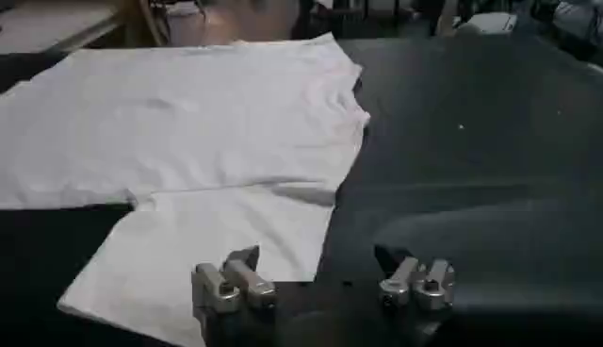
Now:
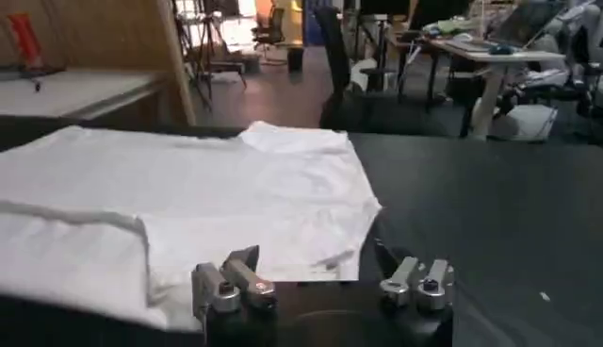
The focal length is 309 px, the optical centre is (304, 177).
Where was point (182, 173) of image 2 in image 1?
[183, 85]
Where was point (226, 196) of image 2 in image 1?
[227, 96]
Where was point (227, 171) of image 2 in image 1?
[222, 79]
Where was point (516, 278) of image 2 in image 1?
[445, 121]
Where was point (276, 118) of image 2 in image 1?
hidden
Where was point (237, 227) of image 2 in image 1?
[243, 114]
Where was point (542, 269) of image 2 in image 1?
[462, 115]
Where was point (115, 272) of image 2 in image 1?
[161, 150]
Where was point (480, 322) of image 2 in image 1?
[418, 145]
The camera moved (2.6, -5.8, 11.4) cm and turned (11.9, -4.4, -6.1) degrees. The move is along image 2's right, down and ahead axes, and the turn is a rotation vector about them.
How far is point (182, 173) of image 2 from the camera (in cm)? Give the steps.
Match in image 1: (183, 85)
Lens distortion: small
With the camera's turn undone = (183, 85) rotated by (-11.9, 4.4, 6.1) degrees = (220, 143)
Shift in x = 220 - 182 = 38 px
Pixels from centre = 220 - 304 = -84 px
Depth = (focal length * move right - pixels from centre * move ahead) / shift = (309 * 2.6 - (-84) * 11.4) / 38 = (803.4 - (-957.6)) / 38 = 1761 / 38 = 46.3 cm
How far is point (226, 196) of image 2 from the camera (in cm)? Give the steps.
Match in image 1: (227, 96)
Lens distortion: small
With the camera's turn undone = (227, 96) rotated by (-11.9, 4.4, 6.1) degrees = (259, 157)
Shift in y = 157 - 196 = -39 px
Pixels from centre = 157 - 177 = -20 px
Depth = (focal length * move down - pixels from centre * move ahead) / shift = (309 * (-5.8) - (-20) * 11.4) / (-39) = (-1792.2 - (-228)) / (-39) = -1564.2 / (-39) = 40.1 cm
